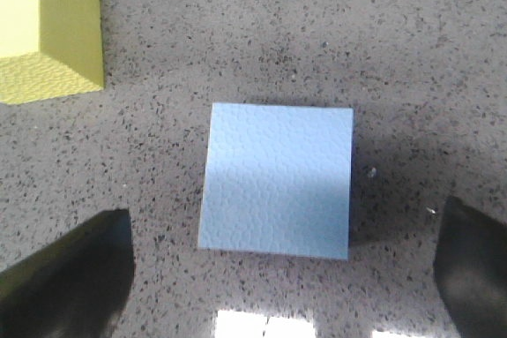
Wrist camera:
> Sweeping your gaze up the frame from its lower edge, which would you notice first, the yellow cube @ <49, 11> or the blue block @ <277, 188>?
the blue block
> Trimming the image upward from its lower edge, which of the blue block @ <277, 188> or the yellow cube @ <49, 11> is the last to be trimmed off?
the yellow cube
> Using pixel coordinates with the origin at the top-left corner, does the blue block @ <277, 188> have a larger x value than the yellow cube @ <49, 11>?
yes
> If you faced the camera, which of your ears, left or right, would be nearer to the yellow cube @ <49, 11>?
right
